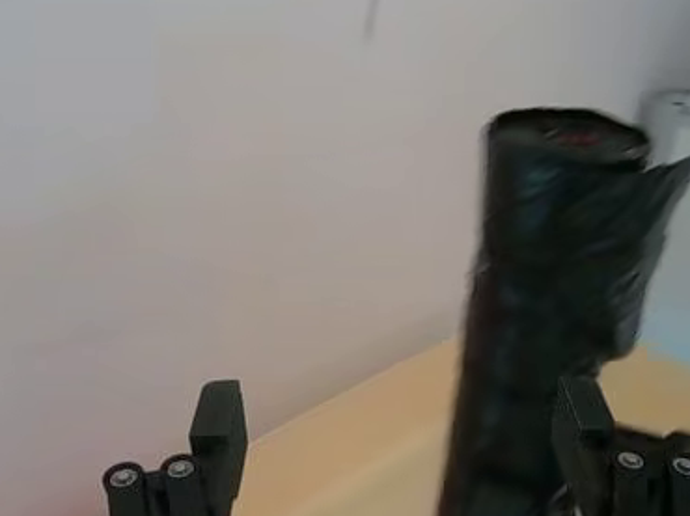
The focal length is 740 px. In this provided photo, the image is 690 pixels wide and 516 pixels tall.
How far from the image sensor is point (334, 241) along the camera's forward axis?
0.552 m

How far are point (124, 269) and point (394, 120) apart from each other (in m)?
0.233

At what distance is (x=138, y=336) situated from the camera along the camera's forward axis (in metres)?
0.458

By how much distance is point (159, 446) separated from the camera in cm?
49.7

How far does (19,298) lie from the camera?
39.8 cm

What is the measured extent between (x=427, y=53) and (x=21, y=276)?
328mm

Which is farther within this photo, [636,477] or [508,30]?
[508,30]

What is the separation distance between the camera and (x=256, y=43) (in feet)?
1.490

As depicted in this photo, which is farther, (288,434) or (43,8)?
(288,434)

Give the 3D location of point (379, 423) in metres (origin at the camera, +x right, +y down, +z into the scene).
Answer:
(0.028, 0.134, 0.584)

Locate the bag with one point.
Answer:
[543,334]

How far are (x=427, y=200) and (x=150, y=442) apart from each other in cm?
29.1

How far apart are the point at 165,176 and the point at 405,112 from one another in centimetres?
20.6

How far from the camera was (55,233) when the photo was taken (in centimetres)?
40.2

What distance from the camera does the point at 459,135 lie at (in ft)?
2.030

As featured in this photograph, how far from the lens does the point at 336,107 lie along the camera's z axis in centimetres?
51.5

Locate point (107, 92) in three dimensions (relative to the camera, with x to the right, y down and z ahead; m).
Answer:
(-0.123, -0.085, 0.399)

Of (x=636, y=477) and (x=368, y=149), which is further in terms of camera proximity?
(x=368, y=149)
